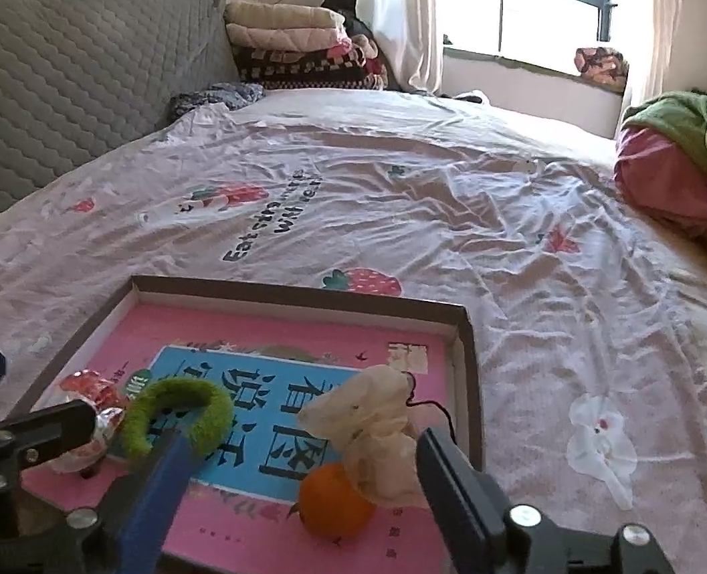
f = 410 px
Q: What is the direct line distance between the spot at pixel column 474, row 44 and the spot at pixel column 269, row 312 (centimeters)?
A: 311.1
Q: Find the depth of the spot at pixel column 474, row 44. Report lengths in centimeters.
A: 261.9
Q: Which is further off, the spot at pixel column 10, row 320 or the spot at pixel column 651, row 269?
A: spot at pixel column 651, row 269
